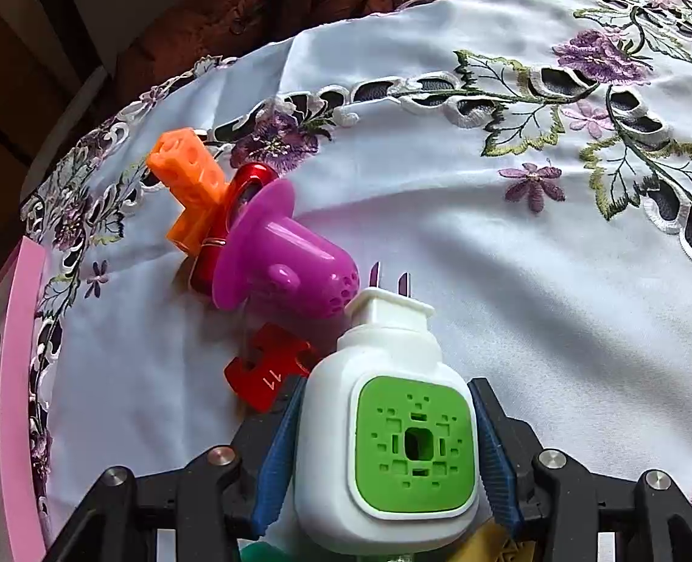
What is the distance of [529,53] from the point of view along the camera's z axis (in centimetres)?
18.0

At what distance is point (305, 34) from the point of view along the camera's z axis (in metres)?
0.264

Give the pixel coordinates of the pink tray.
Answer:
(17, 379)

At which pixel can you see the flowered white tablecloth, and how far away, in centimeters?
(510, 258), 13.5 centimeters

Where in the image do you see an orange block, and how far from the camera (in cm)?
[190,179], 15.9 cm

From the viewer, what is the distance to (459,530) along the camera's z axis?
0.079 metres

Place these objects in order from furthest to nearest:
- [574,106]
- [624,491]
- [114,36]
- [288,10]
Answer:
[114,36], [288,10], [574,106], [624,491]

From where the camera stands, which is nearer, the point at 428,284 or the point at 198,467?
the point at 198,467

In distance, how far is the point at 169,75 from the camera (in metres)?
0.446

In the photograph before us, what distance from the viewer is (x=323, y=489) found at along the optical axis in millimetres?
78

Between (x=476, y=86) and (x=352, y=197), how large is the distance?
3.92 inches

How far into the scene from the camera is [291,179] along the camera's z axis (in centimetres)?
19.2

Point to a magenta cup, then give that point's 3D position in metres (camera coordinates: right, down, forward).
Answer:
(291, 251), at (-0.020, -0.011, 0.134)

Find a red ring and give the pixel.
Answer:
(251, 179)

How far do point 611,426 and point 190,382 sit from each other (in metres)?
0.175

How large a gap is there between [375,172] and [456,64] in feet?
0.320

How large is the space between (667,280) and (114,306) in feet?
0.942

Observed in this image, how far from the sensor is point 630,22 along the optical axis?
16.6 centimetres

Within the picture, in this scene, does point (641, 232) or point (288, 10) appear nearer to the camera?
point (641, 232)

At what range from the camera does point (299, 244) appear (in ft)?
0.444

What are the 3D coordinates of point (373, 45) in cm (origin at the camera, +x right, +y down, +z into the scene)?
(1.6, -16.8, 22.9)

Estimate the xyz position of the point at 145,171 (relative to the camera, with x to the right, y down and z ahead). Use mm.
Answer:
(-159, -85, 254)
